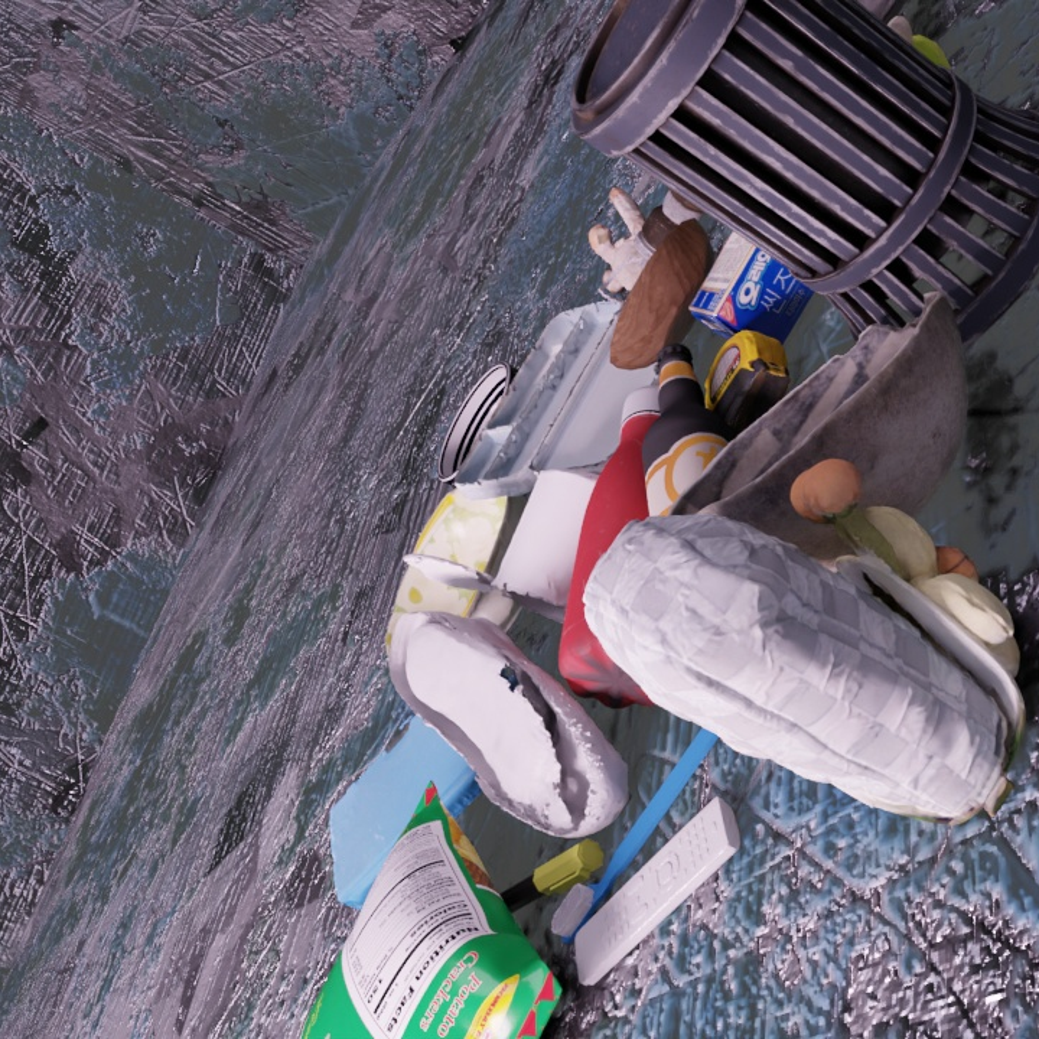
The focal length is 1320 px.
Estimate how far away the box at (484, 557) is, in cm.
94.1
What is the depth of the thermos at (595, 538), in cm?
85.1
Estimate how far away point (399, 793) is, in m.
0.983
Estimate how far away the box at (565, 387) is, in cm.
104.2
